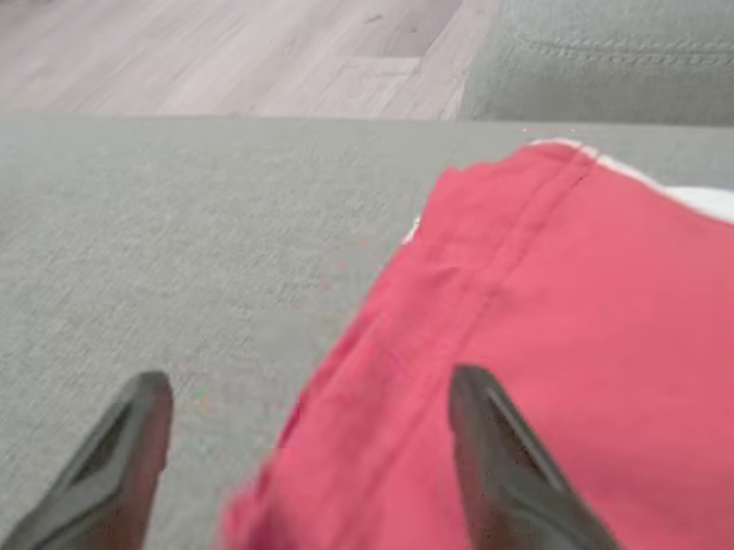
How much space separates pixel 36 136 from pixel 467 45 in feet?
2.975

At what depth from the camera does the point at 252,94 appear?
46.90 inches

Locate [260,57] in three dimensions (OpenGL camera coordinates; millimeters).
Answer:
(-195, 395, -1297)

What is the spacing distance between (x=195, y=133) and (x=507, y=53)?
0.221 meters

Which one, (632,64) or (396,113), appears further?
(396,113)

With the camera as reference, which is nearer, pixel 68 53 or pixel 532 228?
pixel 532 228

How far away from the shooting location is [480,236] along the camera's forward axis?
15.3 cm

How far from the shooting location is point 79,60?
1473 millimetres

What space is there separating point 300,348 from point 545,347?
0.290 feet

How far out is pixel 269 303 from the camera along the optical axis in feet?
0.743

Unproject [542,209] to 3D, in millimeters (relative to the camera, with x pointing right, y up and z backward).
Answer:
(38, 14, -158)

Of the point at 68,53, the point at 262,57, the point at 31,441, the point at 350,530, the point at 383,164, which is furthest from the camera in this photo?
the point at 68,53

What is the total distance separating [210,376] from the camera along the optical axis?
20.5cm

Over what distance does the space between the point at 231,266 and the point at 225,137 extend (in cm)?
10.7

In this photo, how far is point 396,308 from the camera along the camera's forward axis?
0.142 metres

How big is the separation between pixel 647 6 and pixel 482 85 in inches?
4.21

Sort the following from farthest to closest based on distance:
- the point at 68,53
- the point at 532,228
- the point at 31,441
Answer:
the point at 68,53
the point at 31,441
the point at 532,228

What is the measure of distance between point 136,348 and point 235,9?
55.63 inches

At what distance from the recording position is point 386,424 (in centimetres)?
12.7

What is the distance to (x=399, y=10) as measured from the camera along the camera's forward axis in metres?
1.317

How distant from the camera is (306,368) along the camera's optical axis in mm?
201

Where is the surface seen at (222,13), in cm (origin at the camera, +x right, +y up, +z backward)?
(-30.5, 54.8, -149.4)
